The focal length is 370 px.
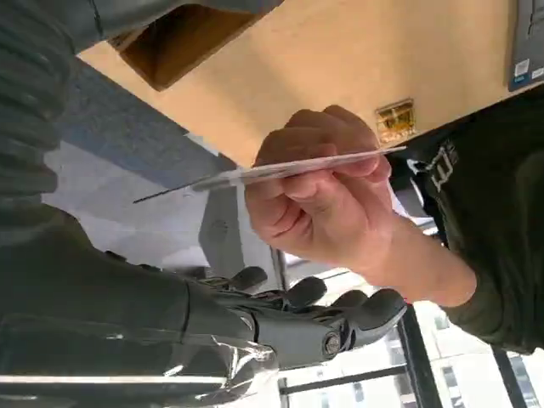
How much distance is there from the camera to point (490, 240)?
0.649m

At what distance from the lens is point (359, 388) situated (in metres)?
2.855

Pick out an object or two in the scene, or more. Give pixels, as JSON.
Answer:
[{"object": "card", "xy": [285, 168]}]

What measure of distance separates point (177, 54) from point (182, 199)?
6.147 ft

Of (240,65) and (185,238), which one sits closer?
(240,65)

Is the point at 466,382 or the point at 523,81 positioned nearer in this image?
the point at 523,81

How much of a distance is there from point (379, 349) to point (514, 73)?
9.326 feet

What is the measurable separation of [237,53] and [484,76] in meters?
0.328

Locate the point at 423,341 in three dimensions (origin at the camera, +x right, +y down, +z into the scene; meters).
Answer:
(1.151, 1.042, 2.674)

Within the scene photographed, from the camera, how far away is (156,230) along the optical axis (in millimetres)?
2318

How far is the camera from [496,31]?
1.316 ft

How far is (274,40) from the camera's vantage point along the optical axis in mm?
388

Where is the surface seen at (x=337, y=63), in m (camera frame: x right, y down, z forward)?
(0.078, -0.165, 0.425)

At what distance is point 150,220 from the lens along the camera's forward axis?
219.8 centimetres

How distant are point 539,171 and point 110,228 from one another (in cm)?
210.9

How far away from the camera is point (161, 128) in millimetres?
1571

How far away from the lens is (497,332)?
1.890 feet
